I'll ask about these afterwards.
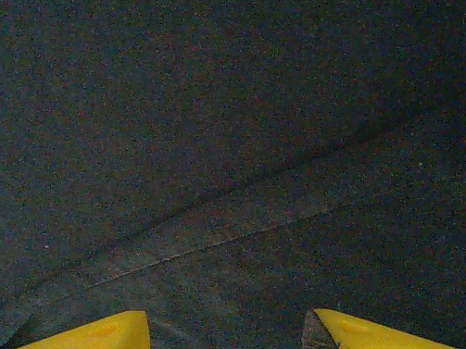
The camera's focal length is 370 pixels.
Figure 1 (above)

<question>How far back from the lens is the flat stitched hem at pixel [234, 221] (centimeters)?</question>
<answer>In camera coordinates, the flat stitched hem at pixel [234, 221] has a depth of 18.4 cm.</answer>
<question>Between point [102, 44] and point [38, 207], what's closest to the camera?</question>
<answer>In the depth comparison of point [102, 44] and point [38, 207], the closer one is point [102, 44].</answer>
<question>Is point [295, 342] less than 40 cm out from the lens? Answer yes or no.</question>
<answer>yes</answer>
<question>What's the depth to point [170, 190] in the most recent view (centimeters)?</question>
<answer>The z-distance from the camera to point [170, 190] in the most recent view is 19.6 cm.</answer>
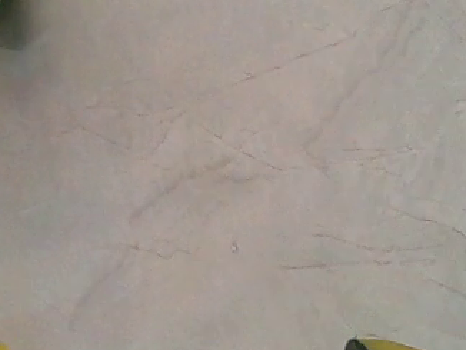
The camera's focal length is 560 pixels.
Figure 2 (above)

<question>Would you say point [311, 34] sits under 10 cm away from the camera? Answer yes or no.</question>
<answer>no</answer>
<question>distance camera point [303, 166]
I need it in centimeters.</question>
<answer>The camera sees point [303, 166] at a depth of 27.8 cm.</answer>
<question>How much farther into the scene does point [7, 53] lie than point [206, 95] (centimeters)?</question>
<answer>Point [7, 53] is farther from the camera than point [206, 95] by 15.2 cm.</answer>
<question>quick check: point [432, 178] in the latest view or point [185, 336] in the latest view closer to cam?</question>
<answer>Of point [432, 178] in the latest view and point [185, 336] in the latest view, nearest the camera position is point [432, 178] in the latest view.</answer>
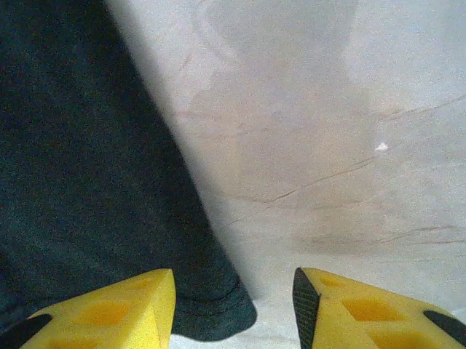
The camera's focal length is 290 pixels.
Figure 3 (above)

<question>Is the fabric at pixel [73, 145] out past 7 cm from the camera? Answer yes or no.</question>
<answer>yes</answer>
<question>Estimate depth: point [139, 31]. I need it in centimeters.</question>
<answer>In this image, the depth of point [139, 31] is roughly 7.5 cm.</answer>
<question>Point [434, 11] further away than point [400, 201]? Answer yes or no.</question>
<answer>no</answer>
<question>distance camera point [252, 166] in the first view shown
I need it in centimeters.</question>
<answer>The camera is separated from point [252, 166] in the first view shown by 17.1 cm.</answer>
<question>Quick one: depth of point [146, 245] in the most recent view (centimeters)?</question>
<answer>The depth of point [146, 245] in the most recent view is 11.8 cm.</answer>
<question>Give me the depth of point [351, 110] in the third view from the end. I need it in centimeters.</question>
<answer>The range from the camera to point [351, 110] in the third view from the end is 14.5 cm.</answer>
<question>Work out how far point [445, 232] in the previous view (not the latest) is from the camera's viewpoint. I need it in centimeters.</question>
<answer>Point [445, 232] in the previous view (not the latest) is at a depth of 23.7 cm.</answer>
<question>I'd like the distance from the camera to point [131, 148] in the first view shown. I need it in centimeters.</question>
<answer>The distance from the camera to point [131, 148] in the first view shown is 20.0 cm.</answer>
